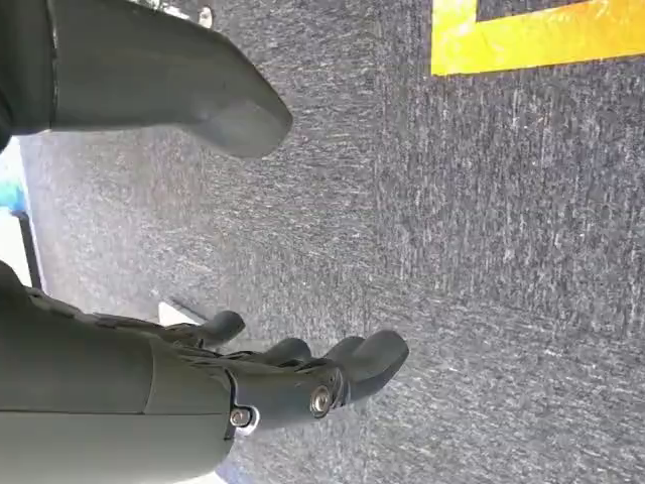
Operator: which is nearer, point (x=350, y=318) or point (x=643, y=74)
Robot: Going with point (x=643, y=74).
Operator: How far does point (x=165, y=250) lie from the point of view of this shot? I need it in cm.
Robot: Somewhere near 132.6 cm.
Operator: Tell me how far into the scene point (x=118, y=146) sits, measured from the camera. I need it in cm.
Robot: Looks like 138.0 cm.
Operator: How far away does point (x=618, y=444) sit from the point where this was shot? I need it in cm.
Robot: Somewhere near 55.8 cm.
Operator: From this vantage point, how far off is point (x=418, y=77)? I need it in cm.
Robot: Its depth is about 63.5 cm.
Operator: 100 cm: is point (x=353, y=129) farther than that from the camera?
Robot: Nope
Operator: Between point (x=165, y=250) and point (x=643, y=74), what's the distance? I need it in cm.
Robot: Estimated: 119.9 cm.
